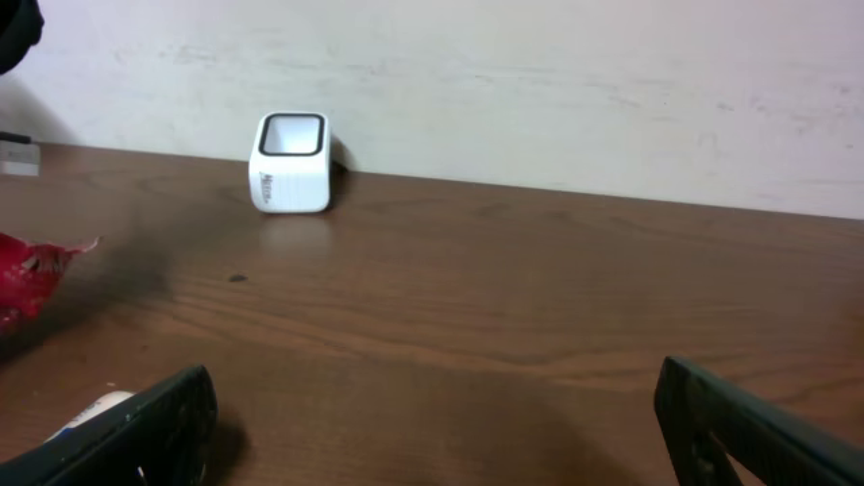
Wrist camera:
**Question:** For alignment with the red packet, would you move the gripper left or right?
**Answer:** Left.

**Question:** how far forward along the approach axis is the red packet relative to the finger tips
In millimeters, please.
**Answer:** 187 millimetres.

